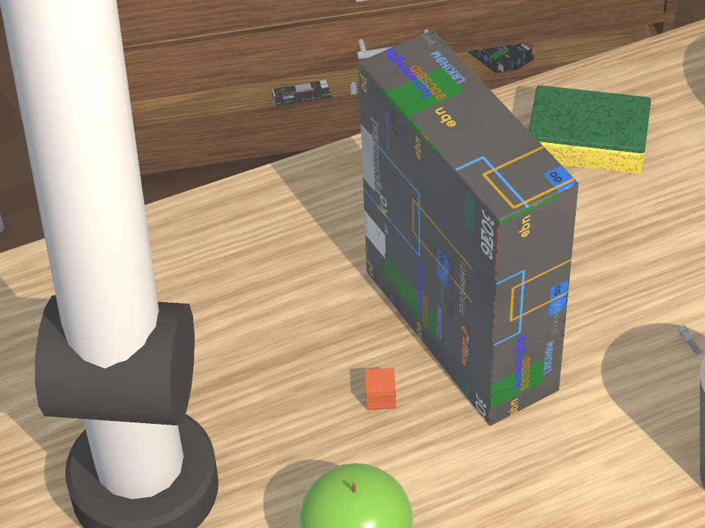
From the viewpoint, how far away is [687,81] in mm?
1485

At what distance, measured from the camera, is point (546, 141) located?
1.407 metres

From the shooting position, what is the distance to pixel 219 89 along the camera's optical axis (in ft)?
9.251

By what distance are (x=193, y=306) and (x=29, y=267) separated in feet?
0.452

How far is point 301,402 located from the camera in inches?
50.38

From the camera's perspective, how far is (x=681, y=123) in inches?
57.17

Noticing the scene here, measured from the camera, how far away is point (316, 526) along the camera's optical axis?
45.02 inches

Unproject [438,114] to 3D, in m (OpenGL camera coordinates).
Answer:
(0.056, 0.098, -1.155)

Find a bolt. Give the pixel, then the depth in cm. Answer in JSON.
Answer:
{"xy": [689, 339], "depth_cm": 129.8}

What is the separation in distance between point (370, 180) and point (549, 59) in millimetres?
1626

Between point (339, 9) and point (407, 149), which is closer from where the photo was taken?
point (407, 149)

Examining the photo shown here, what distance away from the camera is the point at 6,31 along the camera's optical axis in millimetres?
932

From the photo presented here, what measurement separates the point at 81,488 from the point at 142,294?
0.200 metres

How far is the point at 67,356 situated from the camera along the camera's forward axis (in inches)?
42.67

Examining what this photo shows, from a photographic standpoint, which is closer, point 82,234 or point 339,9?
point 82,234

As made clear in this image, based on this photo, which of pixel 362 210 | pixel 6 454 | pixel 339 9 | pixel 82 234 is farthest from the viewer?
pixel 339 9

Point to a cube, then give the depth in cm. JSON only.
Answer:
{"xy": [380, 389], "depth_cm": 125.9}

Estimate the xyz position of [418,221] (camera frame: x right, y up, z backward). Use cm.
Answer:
(4.5, 2.9, -121.7)

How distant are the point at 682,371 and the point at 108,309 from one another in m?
0.456
